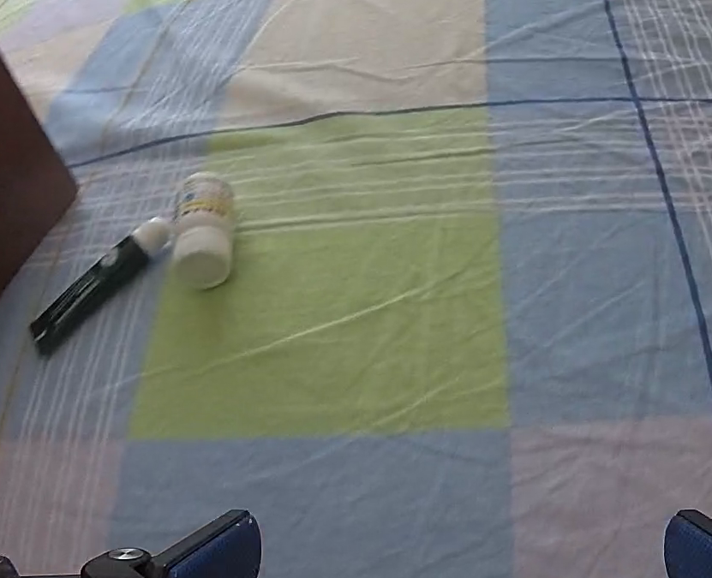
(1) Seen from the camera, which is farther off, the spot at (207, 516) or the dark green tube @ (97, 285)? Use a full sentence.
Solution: Between the spot at (207, 516) and the dark green tube @ (97, 285), the greater distance from the camera belongs to the dark green tube @ (97, 285).
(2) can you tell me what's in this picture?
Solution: a white bottle and a dark tube with a white cap lie on a colorful checked cloth, with a brown object at the left edge and gripper jaws at the bottom.
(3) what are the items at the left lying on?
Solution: a patterned cloth
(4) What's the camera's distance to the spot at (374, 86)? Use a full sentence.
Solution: From the viewpoint of this photo, the spot at (374, 86) is 13.3 inches away.
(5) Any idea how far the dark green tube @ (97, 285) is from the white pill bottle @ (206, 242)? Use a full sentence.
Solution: Going straight from the dark green tube @ (97, 285) to the white pill bottle @ (206, 242) covers 2.5 inches.
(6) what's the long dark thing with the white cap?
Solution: it looks like a dark squeeze tube.
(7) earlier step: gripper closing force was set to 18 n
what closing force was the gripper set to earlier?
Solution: it was set to 18 n.
